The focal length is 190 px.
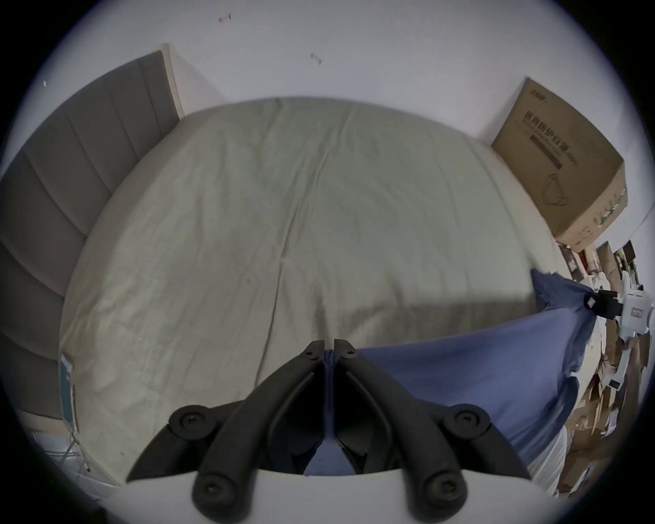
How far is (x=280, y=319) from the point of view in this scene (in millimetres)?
201

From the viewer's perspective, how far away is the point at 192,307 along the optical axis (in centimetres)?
19.5

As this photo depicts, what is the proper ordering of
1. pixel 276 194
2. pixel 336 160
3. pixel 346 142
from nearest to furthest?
pixel 276 194
pixel 336 160
pixel 346 142

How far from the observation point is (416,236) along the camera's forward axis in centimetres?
27.1

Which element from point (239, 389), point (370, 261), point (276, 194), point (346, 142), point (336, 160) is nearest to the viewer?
point (239, 389)

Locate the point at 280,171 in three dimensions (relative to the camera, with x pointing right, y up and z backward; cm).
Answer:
(-8.4, 16.4, -31.4)

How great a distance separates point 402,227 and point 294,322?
0.667ft

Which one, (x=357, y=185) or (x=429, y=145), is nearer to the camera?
(x=357, y=185)

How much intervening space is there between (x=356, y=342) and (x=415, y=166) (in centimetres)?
37.9

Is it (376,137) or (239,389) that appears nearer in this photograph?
(239,389)

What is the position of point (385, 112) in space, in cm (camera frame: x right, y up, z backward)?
(20.7, 53.7, -53.8)

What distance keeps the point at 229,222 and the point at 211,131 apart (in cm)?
39.8

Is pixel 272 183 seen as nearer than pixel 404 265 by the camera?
No

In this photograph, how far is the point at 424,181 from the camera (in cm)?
34.4

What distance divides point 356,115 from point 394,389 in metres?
0.666

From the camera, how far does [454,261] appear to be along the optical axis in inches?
10.16

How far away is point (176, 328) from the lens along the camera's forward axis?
18.0 centimetres

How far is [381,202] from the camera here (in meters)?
0.296

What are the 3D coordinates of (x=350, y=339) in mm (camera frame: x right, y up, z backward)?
(24, -82, -198)

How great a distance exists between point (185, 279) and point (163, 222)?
135mm

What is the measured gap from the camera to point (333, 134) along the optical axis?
1.304 ft

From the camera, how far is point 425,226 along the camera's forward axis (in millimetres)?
284

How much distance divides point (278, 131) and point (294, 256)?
1.164 feet
